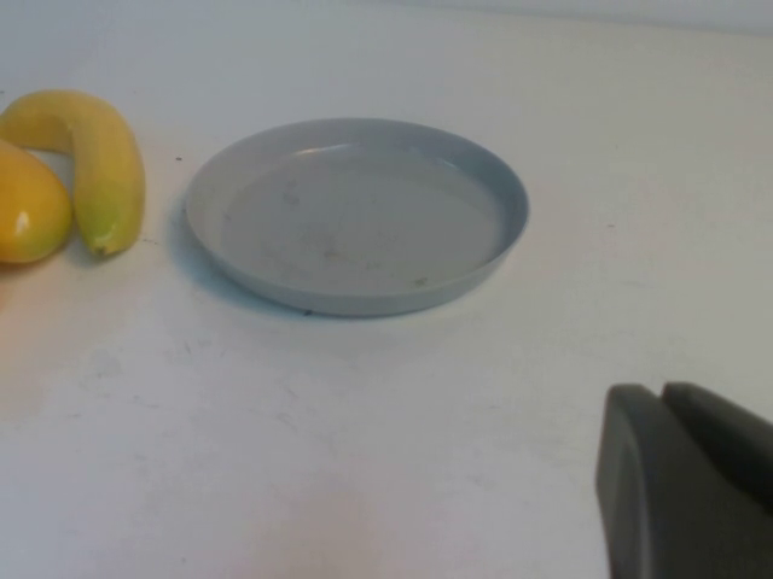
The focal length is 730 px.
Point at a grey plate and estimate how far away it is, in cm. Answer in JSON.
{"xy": [362, 297], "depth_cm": 34.9}
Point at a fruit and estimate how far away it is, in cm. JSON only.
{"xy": [24, 208], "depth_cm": 35.9}
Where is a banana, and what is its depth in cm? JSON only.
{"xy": [105, 157], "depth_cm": 40.2}
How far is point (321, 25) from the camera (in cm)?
69.3
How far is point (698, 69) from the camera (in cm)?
63.9
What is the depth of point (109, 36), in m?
0.652
